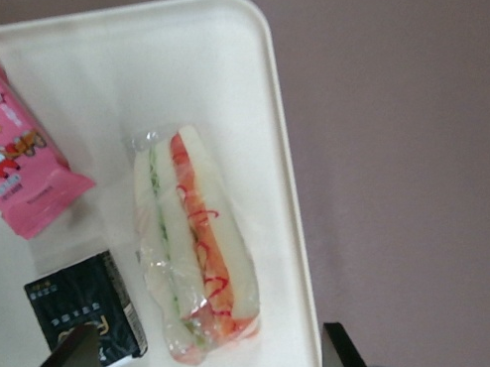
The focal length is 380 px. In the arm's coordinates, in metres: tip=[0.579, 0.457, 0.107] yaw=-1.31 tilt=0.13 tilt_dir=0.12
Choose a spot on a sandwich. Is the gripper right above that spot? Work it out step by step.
Sandwich: at (197, 255)
Going straight down, the gripper lands at: (218, 293)
Gap right in the picture ≈ -0.011 m
Gap up in the picture ≈ 0.022 m
Picture right, in the arm's axes = (cos(yaw), sin(yaw)) = (cos(-1.31), sin(-1.31)) = (0.258, -0.966)
Picture up, in the arm's axes = (-sin(yaw), cos(yaw)) = (0.966, 0.258)
Move = gap right · picture right + gap up · picture up = -0.011 · (0.258, -0.966) + 0.022 · (0.966, 0.258) = (0.018, 0.016) m
New position = tip + move = (0.579, 0.457) + (0.018, 0.016) = (0.597, 0.473) m
Distance to move = √(0.018² + 0.016²) = 0.024 m
Lined up (within 0.02 m)? 0.024 ≥ 0.02, so no
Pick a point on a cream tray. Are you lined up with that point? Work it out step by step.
Cream tray: at (214, 76)
Going straight down, the gripper lands at: (218, 293)
Gap right in the picture ≈ -0.002 m
Gap up in the picture ≈ 0.138 m
Picture right, in the arm's axes = (cos(yaw), sin(yaw)) = (cos(-1.31), sin(-1.31)) = (0.258, -0.966)
Picture up, in the arm's axes = (-sin(yaw), cos(yaw)) = (0.966, 0.258)
Move = gap right · picture right + gap up · picture up = -0.002 · (0.258, -0.966) + 0.138 · (0.966, 0.258) = (0.133, 0.038) m
New position = tip + move = (0.579, 0.457) + (0.133, 0.038) = (0.712, 0.495) m
Distance to move = √(0.133² + 0.038²) = 0.138 m
Lined up (within 0.02 m)? 0.138 ≥ 0.02, so no
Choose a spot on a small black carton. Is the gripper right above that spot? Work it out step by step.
Small black carton: at (87, 311)
Going straight down, the gripper lands at: (218, 293)
Gap right in the picture ≈ -0.083 m
Gap up in the picture ≈ -0.016 m
Picture right, in the arm's axes = (cos(yaw), sin(yaw)) = (cos(-1.31), sin(-1.31)) = (0.258, -0.966)
Picture up, in the arm's axes = (-sin(yaw), cos(yaw)) = (0.966, 0.258)
Move = gap right · picture right + gap up · picture up = -0.083 · (0.258, -0.966) + (-0.016) · (0.966, 0.258) = (-0.037, 0.076) m
New position = tip + move = (0.579, 0.457) + (-0.037, 0.076) = (0.542, 0.533) m
Distance to move = √((-0.037)² + 0.076²) = 0.085 m
Lined up (within 0.02 m)? 0.085 ≥ 0.02, so no
